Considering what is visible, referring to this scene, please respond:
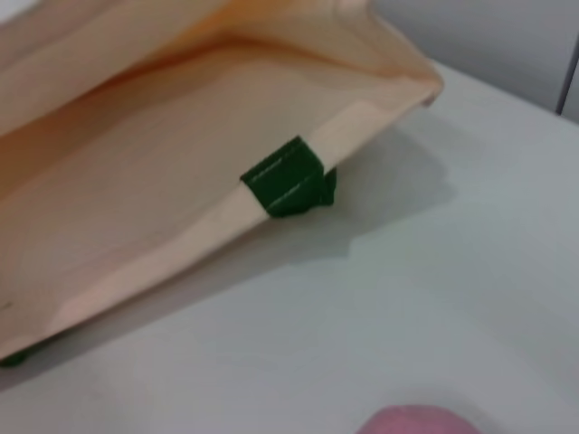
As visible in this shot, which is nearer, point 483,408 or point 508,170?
point 483,408

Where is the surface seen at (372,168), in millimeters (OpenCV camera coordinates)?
(52, -34, 372)

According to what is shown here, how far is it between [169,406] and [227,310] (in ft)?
0.192

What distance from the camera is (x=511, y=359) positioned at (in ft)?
0.888

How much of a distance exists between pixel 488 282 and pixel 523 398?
2.59 inches

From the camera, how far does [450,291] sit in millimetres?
300

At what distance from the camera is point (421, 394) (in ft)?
0.861

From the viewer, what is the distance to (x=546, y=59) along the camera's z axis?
39.7 centimetres

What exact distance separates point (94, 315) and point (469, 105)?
0.295 metres

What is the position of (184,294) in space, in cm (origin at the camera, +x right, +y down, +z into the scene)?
(-6.4, 4.4, 31.6)

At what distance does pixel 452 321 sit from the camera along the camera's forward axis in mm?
288

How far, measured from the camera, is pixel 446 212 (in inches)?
13.32

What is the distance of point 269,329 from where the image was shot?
0.292 meters

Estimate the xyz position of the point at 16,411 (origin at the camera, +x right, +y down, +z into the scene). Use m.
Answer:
(-0.141, 0.098, 0.279)

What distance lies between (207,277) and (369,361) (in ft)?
0.351

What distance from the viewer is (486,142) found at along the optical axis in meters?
0.378

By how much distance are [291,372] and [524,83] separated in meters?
0.292

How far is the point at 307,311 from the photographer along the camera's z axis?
0.298 m

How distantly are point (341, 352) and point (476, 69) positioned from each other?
0.282 meters
